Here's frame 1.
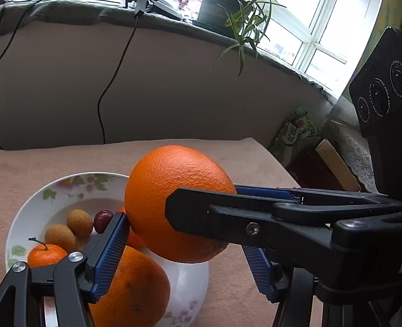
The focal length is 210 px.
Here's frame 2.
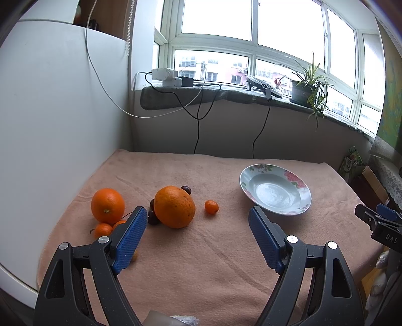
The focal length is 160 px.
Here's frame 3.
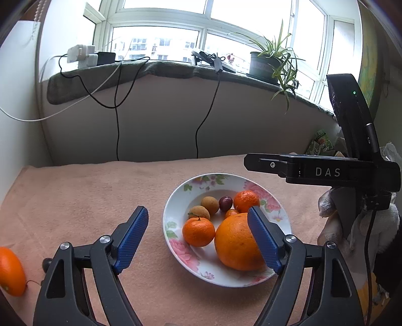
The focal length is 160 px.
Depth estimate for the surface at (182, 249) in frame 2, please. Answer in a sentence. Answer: Relative to the camera, the surface at (182, 249) in frame 2 sits at a depth of 8.4 in.
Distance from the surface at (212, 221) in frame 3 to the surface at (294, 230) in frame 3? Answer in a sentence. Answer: The distance from the surface at (294, 230) in frame 3 to the surface at (212, 221) in frame 3 is 5.7 in.
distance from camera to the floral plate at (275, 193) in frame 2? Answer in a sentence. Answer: The range from the camera to the floral plate at (275, 193) in frame 2 is 13.0 in.
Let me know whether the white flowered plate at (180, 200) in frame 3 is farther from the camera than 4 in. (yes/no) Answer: Yes
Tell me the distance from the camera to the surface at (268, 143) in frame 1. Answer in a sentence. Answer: The surface at (268, 143) in frame 1 appears at a camera distance of 33.0 in.
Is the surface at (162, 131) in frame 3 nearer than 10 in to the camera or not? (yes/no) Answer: No
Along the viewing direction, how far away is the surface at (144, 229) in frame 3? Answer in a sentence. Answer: Looking through the camera, the surface at (144, 229) in frame 3 is about 4.1 in away.
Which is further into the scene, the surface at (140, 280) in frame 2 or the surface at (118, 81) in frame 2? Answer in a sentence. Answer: Between the surface at (118, 81) in frame 2 and the surface at (140, 280) in frame 2, the one that lies farther from the camera is the surface at (118, 81) in frame 2.
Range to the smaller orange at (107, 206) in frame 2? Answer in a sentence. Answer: Seen from the camera, the smaller orange at (107, 206) in frame 2 lies at a depth of 8.3 in.
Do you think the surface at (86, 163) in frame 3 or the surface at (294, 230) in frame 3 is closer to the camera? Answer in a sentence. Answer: Of the surface at (86, 163) in frame 3 and the surface at (294, 230) in frame 3, the one in front from the camera's view is the surface at (294, 230) in frame 3.
